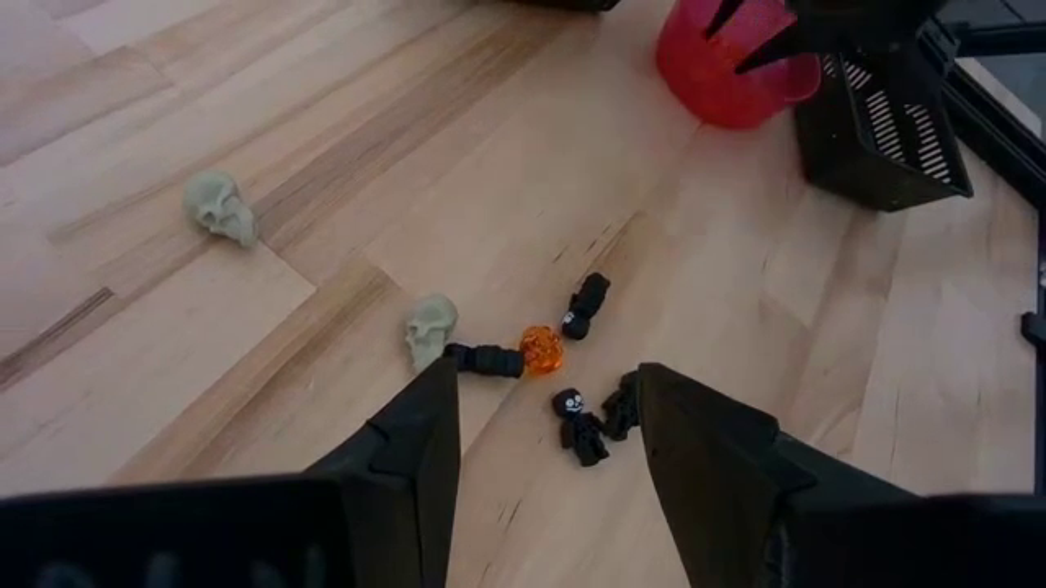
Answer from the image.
[INFO] 3D distance between the black slatted basket seen at (867, 157) and the pale skull seen at (213, 203) (centimeters): 39
[INFO] length estimate for the pale skull seen at (213, 203) (centimeters): 3
[INFO] farther from camera (the pale skull seen at (213, 203) vs the orange bead): orange bead
